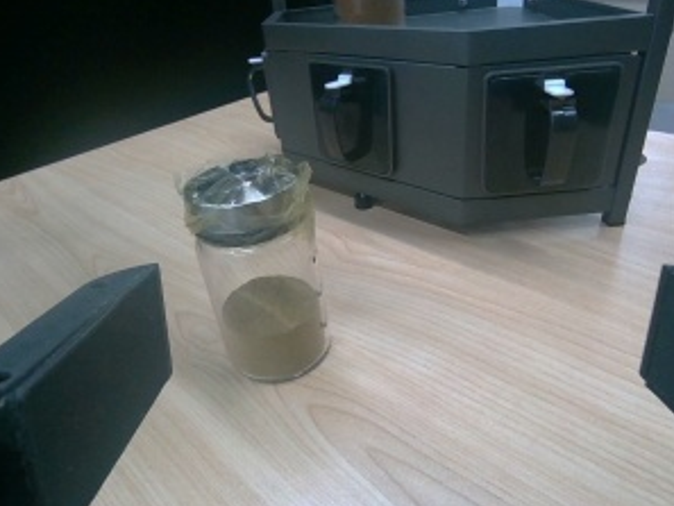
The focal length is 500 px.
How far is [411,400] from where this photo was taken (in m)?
0.265

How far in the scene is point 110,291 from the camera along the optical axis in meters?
0.082

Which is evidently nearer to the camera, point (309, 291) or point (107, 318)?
point (107, 318)

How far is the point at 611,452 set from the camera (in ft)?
0.731

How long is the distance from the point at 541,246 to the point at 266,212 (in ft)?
0.788

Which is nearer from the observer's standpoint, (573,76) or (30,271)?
(573,76)

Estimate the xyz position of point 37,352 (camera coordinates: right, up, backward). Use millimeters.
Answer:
(-39, -13, -65)

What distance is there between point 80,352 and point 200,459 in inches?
8.05

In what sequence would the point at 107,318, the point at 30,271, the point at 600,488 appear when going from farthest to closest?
the point at 30,271, the point at 600,488, the point at 107,318

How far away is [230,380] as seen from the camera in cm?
29.5

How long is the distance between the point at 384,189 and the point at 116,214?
0.932ft

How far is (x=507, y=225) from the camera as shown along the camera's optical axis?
1.340 feet

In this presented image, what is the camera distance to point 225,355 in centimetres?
31.5

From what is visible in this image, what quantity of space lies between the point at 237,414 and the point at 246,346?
0.037m

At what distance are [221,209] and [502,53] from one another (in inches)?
8.16

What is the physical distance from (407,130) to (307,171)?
0.158 meters

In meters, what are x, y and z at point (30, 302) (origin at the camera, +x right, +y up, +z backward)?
(-0.239, -0.039, -0.395)

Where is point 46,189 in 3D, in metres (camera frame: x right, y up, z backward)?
(-0.350, 0.077, -0.609)

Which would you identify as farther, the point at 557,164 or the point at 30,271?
the point at 30,271

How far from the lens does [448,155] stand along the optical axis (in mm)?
356

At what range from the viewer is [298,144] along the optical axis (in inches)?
19.53

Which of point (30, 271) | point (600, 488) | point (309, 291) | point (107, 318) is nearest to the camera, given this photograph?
point (107, 318)

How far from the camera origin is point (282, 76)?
18.14 inches
